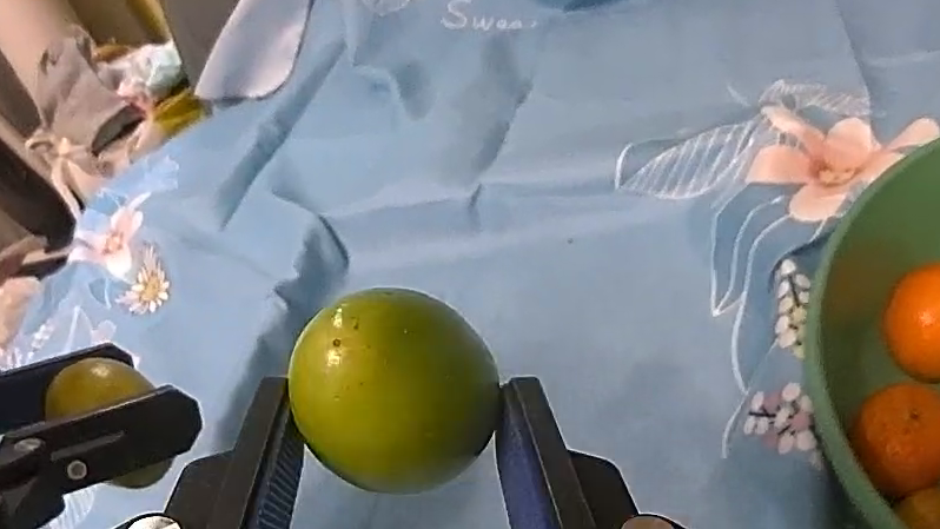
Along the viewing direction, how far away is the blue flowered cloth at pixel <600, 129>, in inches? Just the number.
17.7
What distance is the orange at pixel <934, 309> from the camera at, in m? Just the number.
0.220
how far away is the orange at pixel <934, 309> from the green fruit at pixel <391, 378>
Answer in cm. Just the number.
23.5
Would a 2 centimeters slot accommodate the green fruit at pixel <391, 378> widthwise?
no
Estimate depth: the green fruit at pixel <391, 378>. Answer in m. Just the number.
0.103
